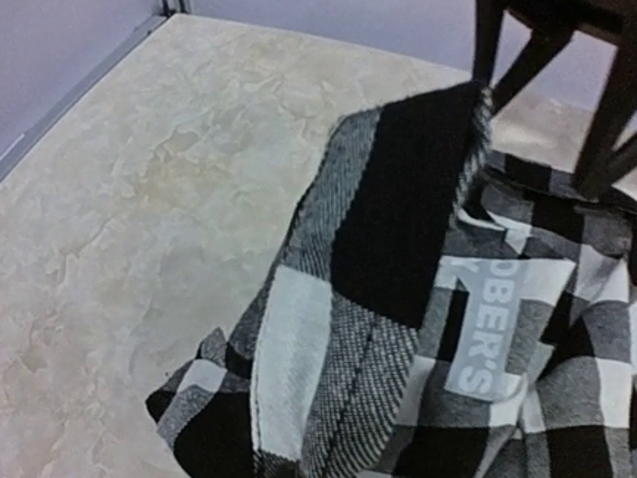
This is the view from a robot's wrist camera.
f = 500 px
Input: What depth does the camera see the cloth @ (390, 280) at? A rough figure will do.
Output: Approx. 76 mm.
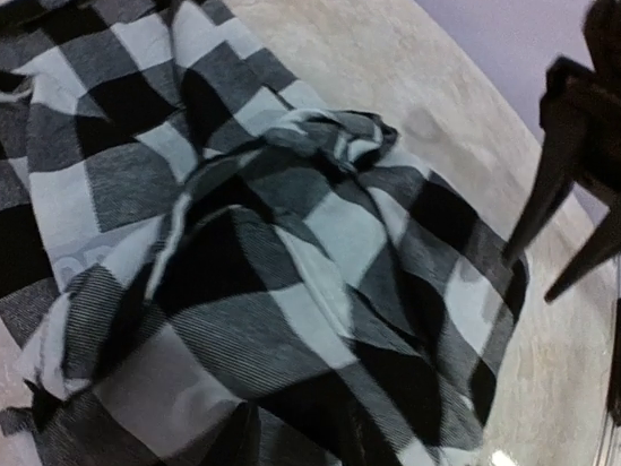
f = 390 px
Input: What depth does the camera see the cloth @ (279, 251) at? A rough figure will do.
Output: Approx. 156 mm.
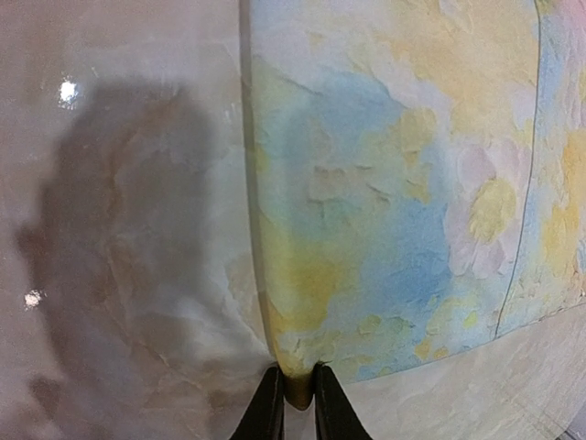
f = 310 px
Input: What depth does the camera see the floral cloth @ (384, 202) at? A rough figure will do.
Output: Approx. 87 mm.
